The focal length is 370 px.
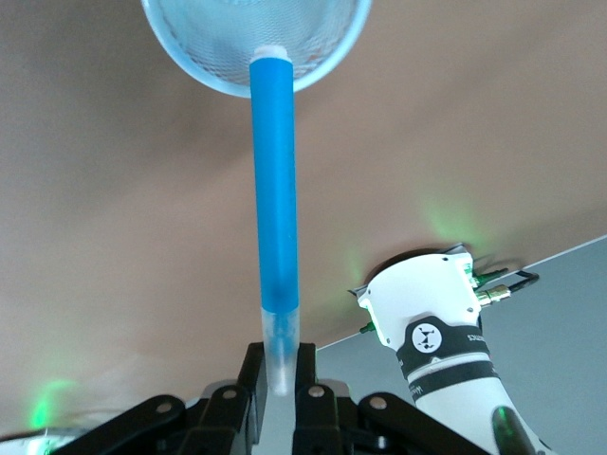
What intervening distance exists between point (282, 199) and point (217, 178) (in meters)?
0.22

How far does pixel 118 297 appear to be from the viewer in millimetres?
473

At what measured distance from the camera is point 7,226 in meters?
0.34

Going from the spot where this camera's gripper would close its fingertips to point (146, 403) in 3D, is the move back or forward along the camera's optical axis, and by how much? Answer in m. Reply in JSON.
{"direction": "back", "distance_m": 0.053}

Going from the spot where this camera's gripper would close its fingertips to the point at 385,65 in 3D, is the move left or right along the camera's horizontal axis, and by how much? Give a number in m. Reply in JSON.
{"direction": "right", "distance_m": 0.072}

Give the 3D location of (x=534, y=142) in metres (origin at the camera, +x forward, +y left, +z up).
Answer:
(0.385, -0.242, 0.092)

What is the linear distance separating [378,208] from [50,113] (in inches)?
12.63

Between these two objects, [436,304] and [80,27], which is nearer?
[80,27]

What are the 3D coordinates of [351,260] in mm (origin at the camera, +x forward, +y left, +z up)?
(512, -63, -43)

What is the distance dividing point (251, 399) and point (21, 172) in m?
0.29

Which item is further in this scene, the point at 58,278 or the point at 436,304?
the point at 436,304

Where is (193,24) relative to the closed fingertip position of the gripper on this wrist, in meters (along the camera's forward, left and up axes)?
(0.016, 0.044, 0.161)

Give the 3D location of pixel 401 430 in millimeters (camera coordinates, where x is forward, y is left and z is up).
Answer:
(96, -25, -53)

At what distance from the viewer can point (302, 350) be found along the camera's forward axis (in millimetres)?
150

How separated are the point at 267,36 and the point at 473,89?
202 millimetres

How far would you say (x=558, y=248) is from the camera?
61.4 cm

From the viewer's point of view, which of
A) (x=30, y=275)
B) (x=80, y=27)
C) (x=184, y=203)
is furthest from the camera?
(x=30, y=275)

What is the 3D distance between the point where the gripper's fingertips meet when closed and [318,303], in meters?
0.45

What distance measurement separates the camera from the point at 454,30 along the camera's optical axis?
0.884ft

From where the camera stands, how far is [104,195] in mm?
332

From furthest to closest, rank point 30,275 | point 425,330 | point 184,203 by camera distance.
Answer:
point 425,330 → point 30,275 → point 184,203

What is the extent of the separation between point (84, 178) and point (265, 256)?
0.25m

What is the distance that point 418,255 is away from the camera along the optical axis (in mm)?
540

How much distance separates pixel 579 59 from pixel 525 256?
0.38 m

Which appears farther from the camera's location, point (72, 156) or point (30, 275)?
point (30, 275)

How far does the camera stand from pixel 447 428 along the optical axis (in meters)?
0.10

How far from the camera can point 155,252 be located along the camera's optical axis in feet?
1.35
